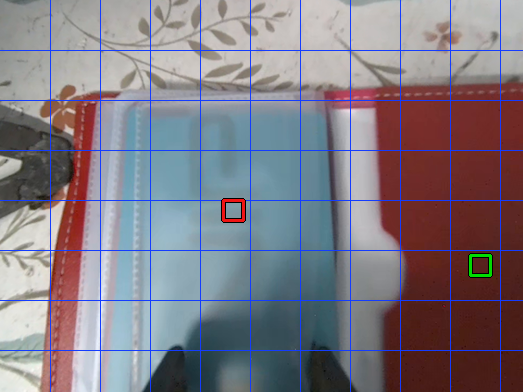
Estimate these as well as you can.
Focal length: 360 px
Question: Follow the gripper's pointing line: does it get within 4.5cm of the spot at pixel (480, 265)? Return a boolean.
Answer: false

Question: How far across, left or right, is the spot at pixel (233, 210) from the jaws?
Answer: Close to 0.3cm left.

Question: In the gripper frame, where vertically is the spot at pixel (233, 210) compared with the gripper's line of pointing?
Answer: A correction of 3.3cm up.

